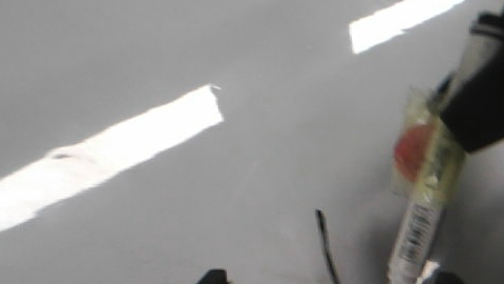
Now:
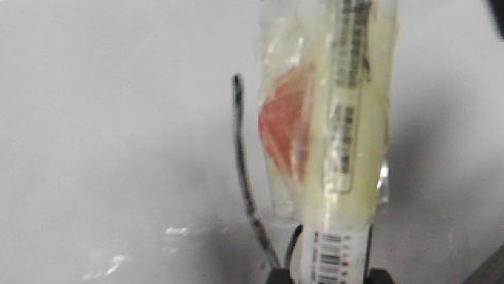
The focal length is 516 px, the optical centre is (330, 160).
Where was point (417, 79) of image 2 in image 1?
hidden
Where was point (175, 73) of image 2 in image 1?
[286, 213]
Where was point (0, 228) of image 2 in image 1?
out of view
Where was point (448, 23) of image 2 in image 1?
hidden
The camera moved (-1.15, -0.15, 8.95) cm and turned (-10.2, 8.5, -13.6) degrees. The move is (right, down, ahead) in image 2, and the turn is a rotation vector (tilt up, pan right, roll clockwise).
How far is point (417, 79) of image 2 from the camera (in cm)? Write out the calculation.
Match in image 1: hidden, so can't triangulate
Depth ≈ 23.3 cm
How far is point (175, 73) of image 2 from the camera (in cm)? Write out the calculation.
Match in image 1: (286, 213)
Lens distortion: small
Without the rotation = (286, 213) rotated by (10.2, -8.5, 13.6) degrees = (207, 100)
Parallax in x = 207 - 175 = 32 px
Pixels from centre = 207 - 330 = -123 px
Depth = (focal length × move right - pixels from centre × move ahead) / parallax = (516 × (-1.15) - (-123) × 8.95) / 32 = (-593.4 - (-1100.85)) / 32 = 507.45 / 32 = 15.9 cm
